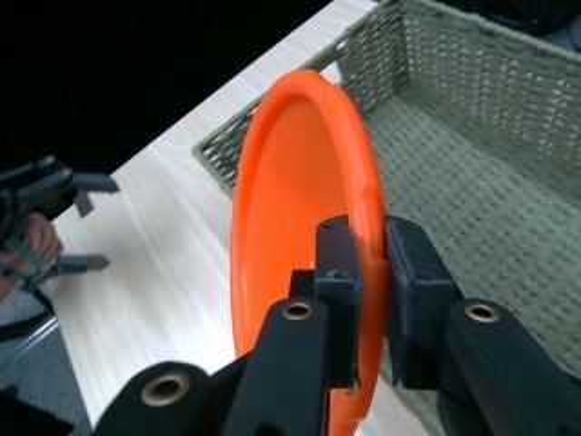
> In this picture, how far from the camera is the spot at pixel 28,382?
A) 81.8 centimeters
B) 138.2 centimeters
B
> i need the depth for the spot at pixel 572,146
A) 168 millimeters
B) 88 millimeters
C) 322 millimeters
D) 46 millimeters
C
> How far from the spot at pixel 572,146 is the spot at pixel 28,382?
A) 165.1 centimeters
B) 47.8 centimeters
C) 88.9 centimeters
A
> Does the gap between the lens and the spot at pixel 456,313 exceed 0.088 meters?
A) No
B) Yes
A
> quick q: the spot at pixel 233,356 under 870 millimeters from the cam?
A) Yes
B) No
A
